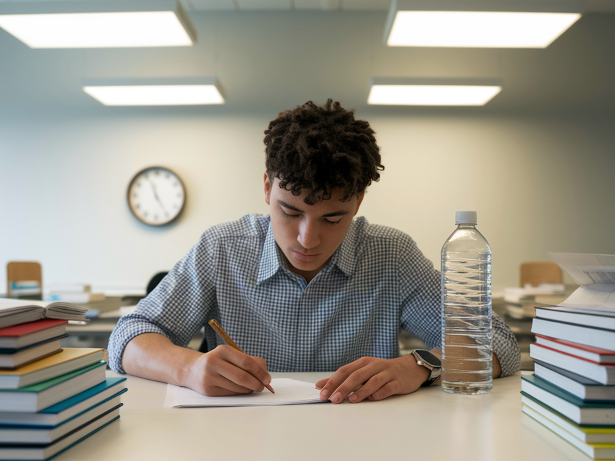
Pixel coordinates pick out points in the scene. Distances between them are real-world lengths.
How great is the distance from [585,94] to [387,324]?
176 inches

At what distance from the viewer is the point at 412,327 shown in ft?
4.64

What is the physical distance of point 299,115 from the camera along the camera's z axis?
3.90ft

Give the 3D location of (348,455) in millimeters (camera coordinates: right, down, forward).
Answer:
(52, 286, 630)

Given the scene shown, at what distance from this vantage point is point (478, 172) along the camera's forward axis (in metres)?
4.79

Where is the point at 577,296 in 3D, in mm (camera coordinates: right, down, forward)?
(454, 110, 827)

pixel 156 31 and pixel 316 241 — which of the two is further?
pixel 156 31

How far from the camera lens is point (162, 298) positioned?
1312 millimetres

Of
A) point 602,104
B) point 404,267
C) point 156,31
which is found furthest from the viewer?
point 602,104

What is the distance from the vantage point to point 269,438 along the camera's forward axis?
693mm

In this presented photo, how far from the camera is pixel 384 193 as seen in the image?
15.7 feet

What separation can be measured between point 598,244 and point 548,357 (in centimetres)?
470

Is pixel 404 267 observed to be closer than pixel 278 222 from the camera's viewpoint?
No

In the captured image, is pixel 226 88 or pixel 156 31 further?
pixel 226 88

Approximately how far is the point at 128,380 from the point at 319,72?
420 cm

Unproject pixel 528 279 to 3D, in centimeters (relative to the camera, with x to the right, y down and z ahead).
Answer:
(192, 43, 428)

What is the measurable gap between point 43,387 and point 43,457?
81 millimetres

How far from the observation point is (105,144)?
487 cm

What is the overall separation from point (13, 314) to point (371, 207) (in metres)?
4.25

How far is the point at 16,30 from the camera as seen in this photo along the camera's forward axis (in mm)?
2932

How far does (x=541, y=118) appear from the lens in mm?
4790

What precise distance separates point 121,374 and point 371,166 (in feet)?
2.50

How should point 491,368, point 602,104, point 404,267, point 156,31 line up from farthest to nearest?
point 602,104, point 156,31, point 404,267, point 491,368
